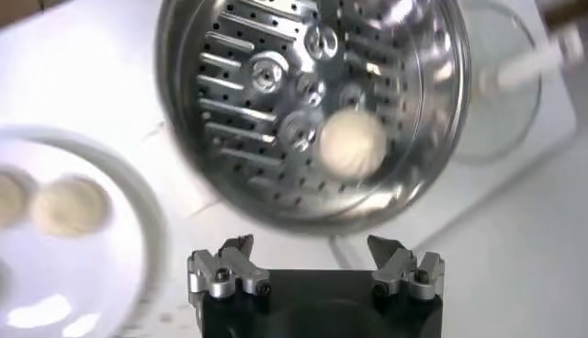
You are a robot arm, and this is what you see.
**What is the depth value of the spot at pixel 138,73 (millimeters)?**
436 millimeters

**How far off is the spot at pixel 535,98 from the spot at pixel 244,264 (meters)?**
0.685 meters

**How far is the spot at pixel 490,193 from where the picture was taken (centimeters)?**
58.2 centimeters

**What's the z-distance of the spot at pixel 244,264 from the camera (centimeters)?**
15.9 centimeters

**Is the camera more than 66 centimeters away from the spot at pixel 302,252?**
no

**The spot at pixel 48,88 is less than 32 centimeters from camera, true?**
no

